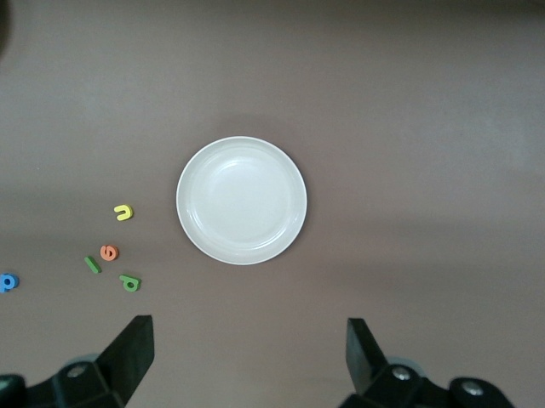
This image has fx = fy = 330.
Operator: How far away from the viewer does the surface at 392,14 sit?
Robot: ~47.8 centimeters
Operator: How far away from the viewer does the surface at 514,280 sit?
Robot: ~53.4 centimeters
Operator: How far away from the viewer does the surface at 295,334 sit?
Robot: ~55.8 centimeters
